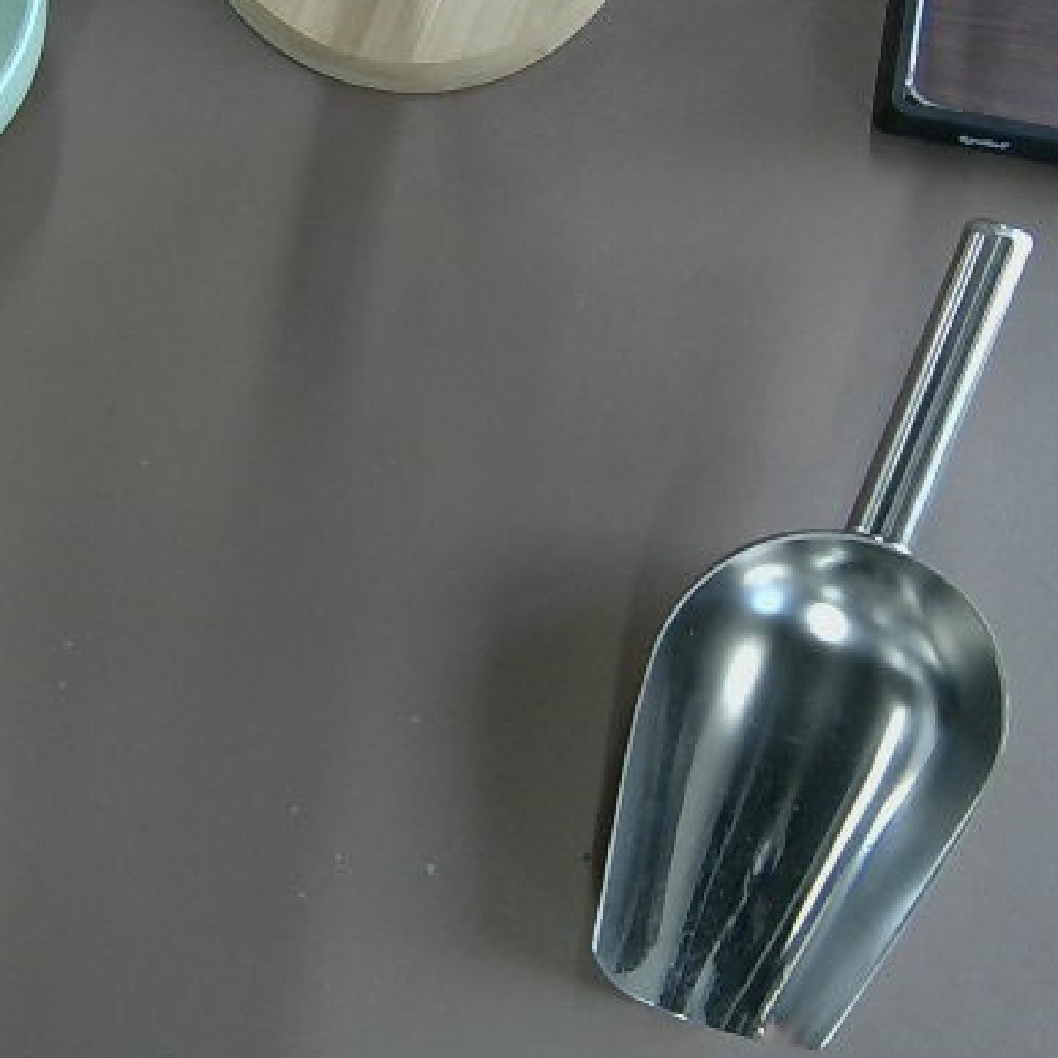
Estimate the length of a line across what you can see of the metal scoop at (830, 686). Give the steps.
Real size ~ 24.0 cm
Endpoints: (687, 1022), (1027, 230)
Size in pixels = sqrt((1027 - 687)**2 + (1022 - 230)**2) = 862 px
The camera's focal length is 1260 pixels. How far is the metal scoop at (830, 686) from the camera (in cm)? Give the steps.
Depth = focal length * real size / size in pixels = 1260 * 24.0 / 862 = 35.1 cm
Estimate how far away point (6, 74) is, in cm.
34.6
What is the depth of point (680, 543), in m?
0.387
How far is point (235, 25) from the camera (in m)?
0.410
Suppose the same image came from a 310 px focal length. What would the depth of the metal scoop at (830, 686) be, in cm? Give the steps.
Depth = focal length * real size / size in pixels = 310 * 24.0 / 862 = 8.6 cm
